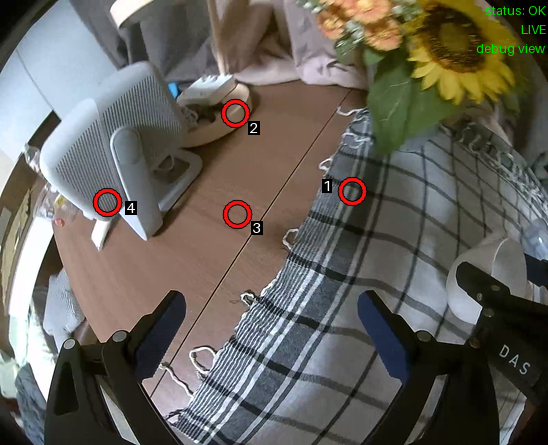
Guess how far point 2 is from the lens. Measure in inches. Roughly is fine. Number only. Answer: 11
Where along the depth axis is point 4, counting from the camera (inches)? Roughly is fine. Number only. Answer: 6
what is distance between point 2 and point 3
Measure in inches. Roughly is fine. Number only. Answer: 7
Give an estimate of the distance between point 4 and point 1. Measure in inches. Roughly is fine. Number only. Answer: 10
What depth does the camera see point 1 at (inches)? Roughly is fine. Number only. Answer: 9
